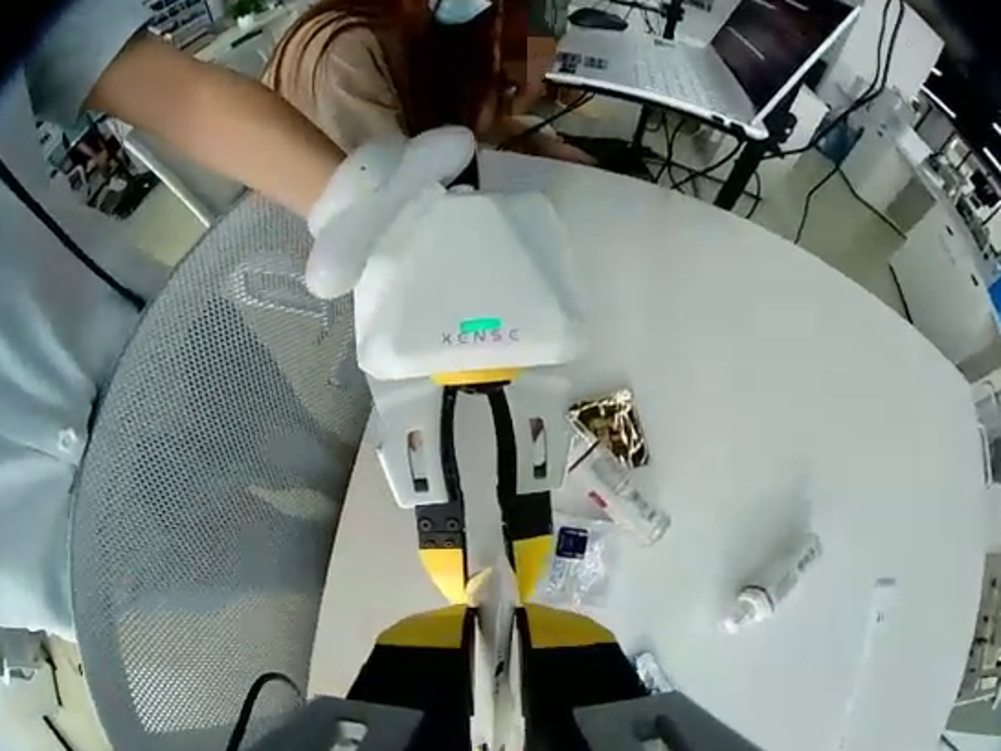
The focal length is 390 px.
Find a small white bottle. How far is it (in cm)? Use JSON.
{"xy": [605, 476], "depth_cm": 25.7}
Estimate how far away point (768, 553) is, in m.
0.269
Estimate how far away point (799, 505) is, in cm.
28.1
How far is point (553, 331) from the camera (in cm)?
9.0
